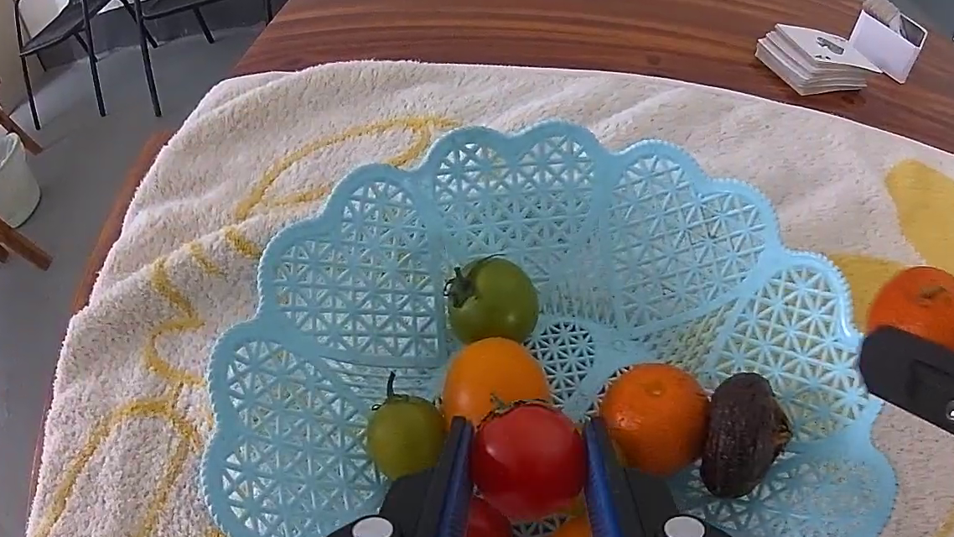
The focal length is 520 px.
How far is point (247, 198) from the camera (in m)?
0.240
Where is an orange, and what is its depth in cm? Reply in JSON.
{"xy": [653, 408], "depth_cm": 15.5}
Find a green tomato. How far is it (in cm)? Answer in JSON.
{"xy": [489, 298], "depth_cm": 17.9}
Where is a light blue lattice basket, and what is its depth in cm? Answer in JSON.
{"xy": [648, 260], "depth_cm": 20.7}
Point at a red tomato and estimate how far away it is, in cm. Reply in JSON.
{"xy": [527, 461], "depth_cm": 10.6}
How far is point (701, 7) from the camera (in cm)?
40.6
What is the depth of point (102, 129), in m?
1.423
